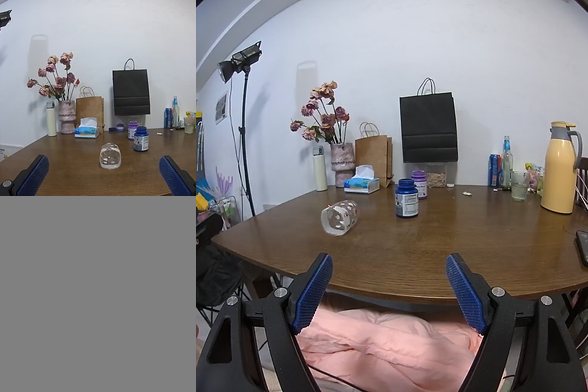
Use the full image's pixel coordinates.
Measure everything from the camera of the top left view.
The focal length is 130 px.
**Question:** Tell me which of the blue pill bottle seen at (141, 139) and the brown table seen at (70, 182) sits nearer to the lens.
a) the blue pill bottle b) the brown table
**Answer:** b)

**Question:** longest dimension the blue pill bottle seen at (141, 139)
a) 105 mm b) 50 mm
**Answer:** a)

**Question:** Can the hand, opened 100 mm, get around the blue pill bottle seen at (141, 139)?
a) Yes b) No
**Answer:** a)

